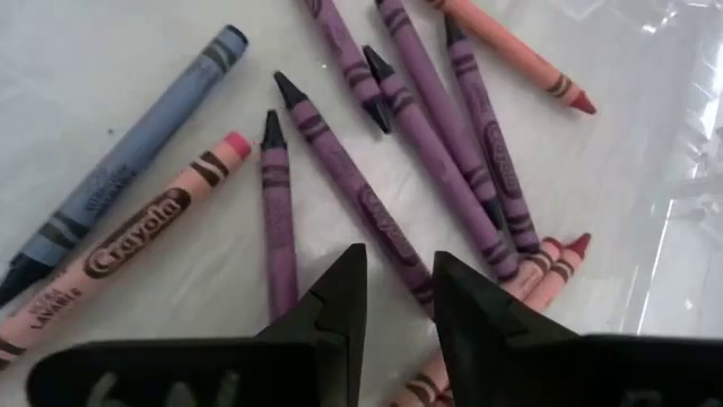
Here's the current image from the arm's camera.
1. robot gripper, reach the blue crayon @ (84, 208): which vertical image direction?
Up.
2. Which way in the frame, right or left, does the blue crayon @ (84, 208) need to be nudged to align with the gripper?
Right.
3. To line the gripper up with the pink crayon @ (84, 278) along the image's horizontal axis, should it move left or right?
Left.
4. In this photo, would you say the blue crayon @ (84, 208) is down or up from the pink crayon @ (84, 278)?
Up.
